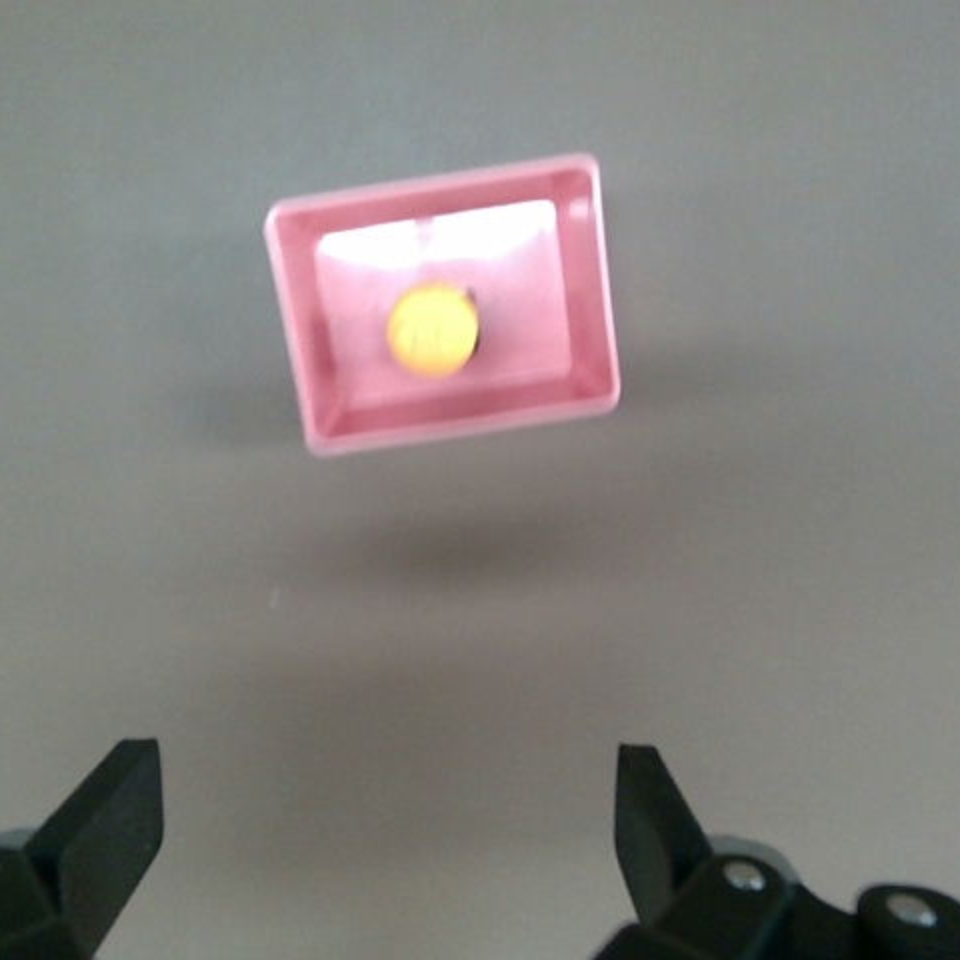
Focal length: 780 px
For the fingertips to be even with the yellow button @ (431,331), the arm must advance 6.9 inches.
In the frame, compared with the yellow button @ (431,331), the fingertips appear lower.
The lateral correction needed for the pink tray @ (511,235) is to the right.
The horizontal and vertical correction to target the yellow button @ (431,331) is 0.2 inches to the right and 4.1 inches up.
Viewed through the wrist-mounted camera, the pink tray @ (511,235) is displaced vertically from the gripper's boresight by 6.2 inches up.
